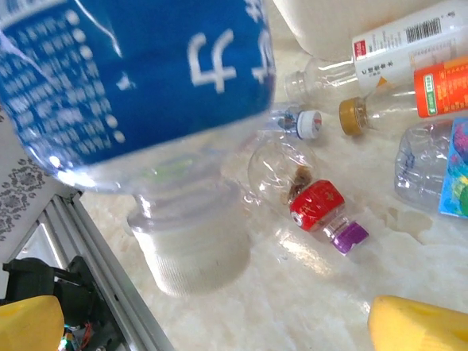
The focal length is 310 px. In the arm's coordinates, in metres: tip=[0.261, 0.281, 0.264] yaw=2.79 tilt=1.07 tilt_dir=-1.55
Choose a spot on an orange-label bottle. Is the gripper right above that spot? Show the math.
Orange-label bottle: at (442, 82)
Going straight down, the gripper lands at: (371, 346)
Offset right in the image ~ 0.116 m
Offset up in the image ~ 0.202 m
Image right, in the arm's axes = (cos(yaw), sin(yaw)) = (cos(2.79), sin(2.79)) = (-0.939, 0.344)
Image up, in the arm's axes = (-sin(yaw), cos(yaw)) = (-0.344, -0.939)
Move = offset right * image right + offset up * image up = 0.116 * (-0.939, 0.344) + 0.202 * (-0.344, -0.939) = (-0.178, -0.150) m
Goal = tip + move = (0.261, 0.281) + (-0.178, -0.150) = (0.083, 0.131) m
Length of the move = sqrt((-0.178)**2 + (-0.150)**2) = 0.233 m
Lined up (within 0.02 m)? 0.233 >= 0.02, so no
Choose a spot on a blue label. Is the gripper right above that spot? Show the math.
Blue label: at (454, 192)
Going straight down, the gripper lands at: (371, 346)
Offset right in the image ~ 0.096 m
Offset up in the image ~ 0.105 m
Image right, in the arm's axes = (cos(yaw), sin(yaw)) = (cos(2.79), sin(2.79)) = (-0.939, 0.344)
Image up, in the arm's axes = (-sin(yaw), cos(yaw)) = (-0.344, -0.939)
Move = offset right * image right + offset up * image up = 0.096 * (-0.939, 0.344) + 0.105 * (-0.344, -0.939) = (-0.126, -0.066) m
Goal = tip + move = (0.261, 0.281) + (-0.126, -0.066) = (0.135, 0.215) m
Length of the move = sqrt((-0.126)**2 + (-0.066)**2) = 0.142 m
Lined up (within 0.02 m)? 0.142 >= 0.02, so no
